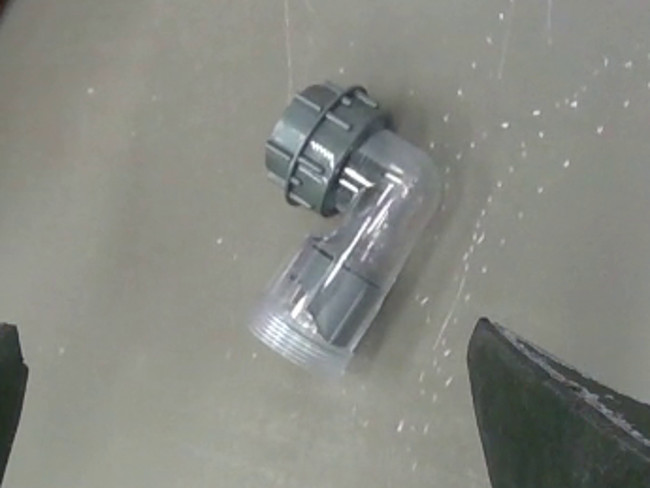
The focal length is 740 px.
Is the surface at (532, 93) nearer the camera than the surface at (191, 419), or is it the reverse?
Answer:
surface at (532, 93)
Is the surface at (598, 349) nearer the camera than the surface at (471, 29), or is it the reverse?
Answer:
surface at (598, 349)
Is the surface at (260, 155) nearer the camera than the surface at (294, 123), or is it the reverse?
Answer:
surface at (294, 123)
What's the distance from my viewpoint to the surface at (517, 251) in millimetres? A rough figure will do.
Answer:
358
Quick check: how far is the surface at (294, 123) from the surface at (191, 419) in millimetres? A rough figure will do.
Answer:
187
